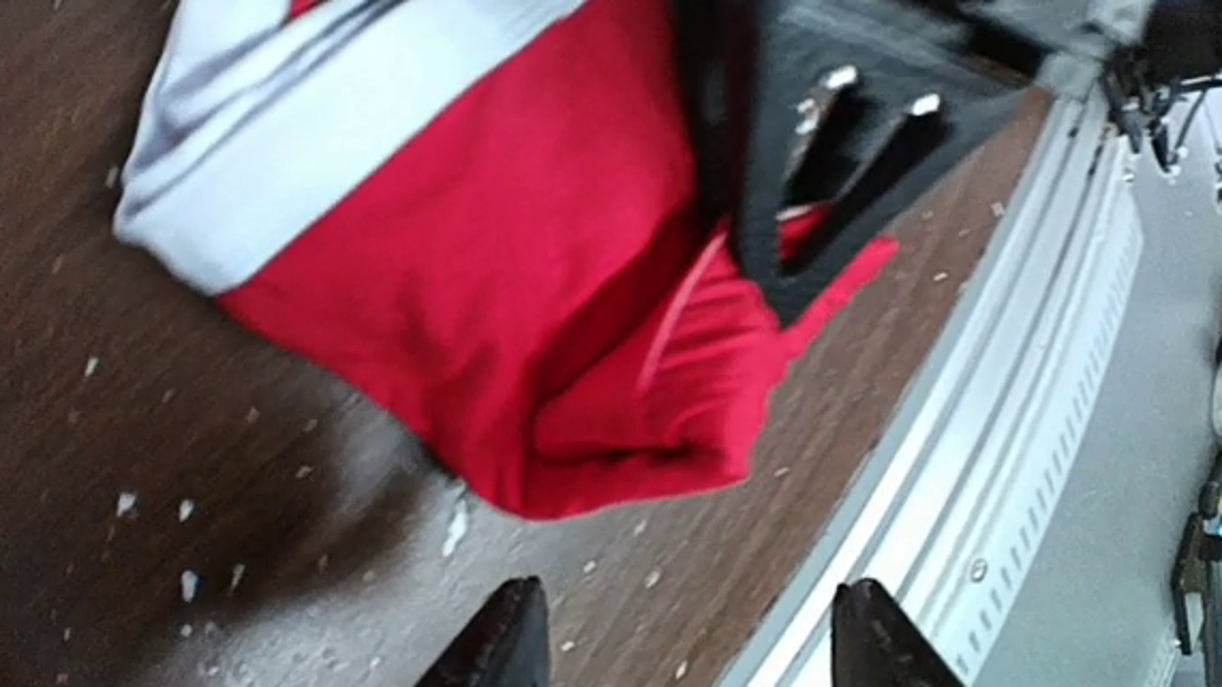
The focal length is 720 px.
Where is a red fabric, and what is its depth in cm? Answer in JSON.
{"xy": [518, 287], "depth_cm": 13.0}
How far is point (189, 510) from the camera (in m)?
0.11
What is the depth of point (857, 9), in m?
0.12
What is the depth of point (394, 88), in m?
0.11
